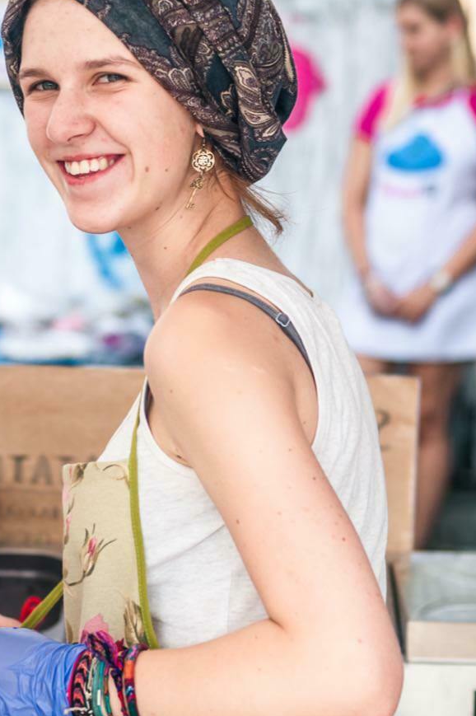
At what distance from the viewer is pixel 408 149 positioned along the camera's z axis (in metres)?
4.72

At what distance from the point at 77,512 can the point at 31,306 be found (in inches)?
147

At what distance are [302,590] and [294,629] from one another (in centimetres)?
3

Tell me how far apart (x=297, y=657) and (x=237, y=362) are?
0.23 m

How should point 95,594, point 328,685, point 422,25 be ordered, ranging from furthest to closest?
point 422,25, point 95,594, point 328,685

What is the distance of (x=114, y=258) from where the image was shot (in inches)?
198

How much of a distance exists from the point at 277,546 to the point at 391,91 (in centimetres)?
382

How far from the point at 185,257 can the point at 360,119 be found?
139 inches

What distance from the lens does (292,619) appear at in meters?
1.13

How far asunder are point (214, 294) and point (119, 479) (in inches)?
8.6

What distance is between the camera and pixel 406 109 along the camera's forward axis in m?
4.73

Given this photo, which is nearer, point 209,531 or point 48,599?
point 209,531

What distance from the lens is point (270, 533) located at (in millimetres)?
1124

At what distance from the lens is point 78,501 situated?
4.58 feet

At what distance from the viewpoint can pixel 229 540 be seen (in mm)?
1302

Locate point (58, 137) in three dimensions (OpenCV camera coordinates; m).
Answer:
(-0.16, -0.20, 1.32)

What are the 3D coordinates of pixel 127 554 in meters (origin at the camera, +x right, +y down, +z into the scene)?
(-0.10, 0.18, 1.35)

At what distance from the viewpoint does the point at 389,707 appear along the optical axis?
1.15 metres

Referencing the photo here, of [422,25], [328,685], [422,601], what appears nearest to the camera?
[328,685]

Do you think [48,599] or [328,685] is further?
[48,599]

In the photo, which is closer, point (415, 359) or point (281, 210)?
point (281, 210)

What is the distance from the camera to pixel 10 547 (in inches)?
89.1

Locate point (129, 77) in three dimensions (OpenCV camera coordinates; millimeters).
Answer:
(-96, -247, 1310)
